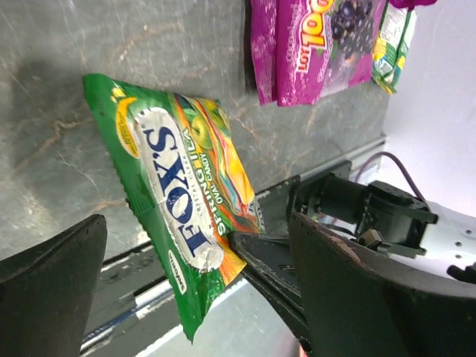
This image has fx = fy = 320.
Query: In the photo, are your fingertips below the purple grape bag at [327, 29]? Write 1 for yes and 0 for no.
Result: 1.
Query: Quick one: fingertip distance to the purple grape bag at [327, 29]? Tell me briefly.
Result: The fingertips are 0.226 m from the purple grape bag at [327, 29].
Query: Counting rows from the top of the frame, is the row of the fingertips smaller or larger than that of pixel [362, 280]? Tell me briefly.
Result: The row number is smaller for the fingertips.
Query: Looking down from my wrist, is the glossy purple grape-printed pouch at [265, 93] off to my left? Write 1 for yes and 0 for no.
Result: 0
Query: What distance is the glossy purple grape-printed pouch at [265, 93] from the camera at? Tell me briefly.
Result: Roughly 0.299 m.
